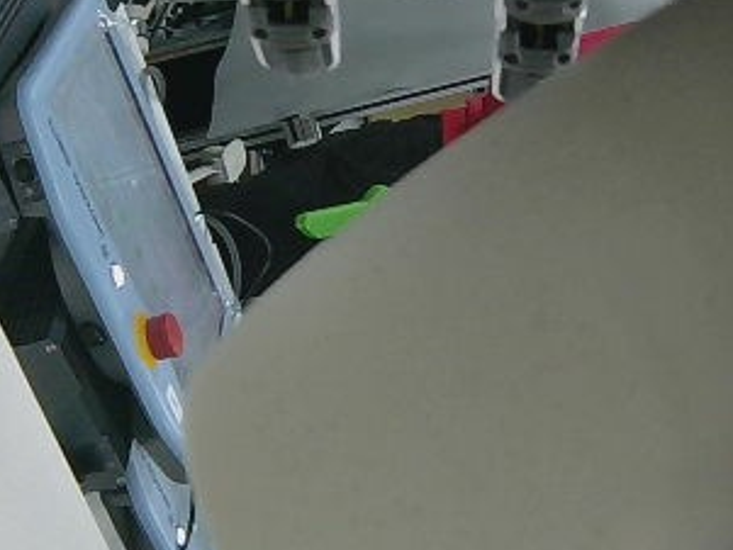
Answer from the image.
point 305,334 z distance from camera:
124 millimeters
the beige cup wall located at 500,390 depth from viewpoint:
111 millimeters
point 578,405 vs point 191,242 closest:
point 578,405
